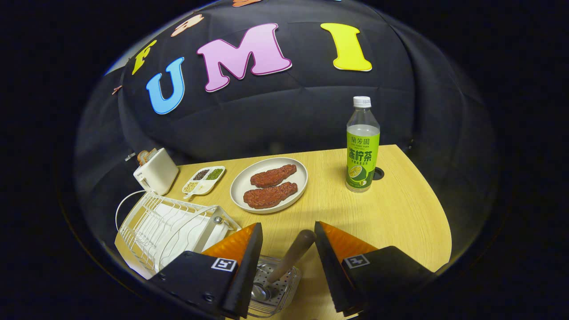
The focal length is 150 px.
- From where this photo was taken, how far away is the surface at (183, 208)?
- I'd estimate 12.8in.
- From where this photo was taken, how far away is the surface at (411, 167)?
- I'd estimate 10.8in.
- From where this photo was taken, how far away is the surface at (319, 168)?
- I'd estimate 14.7in.
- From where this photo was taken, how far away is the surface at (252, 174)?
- I'd estimate 15.9in.
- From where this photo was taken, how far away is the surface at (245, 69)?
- I'd estimate 15.3in.
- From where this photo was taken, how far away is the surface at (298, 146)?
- I'd estimate 21.8in.
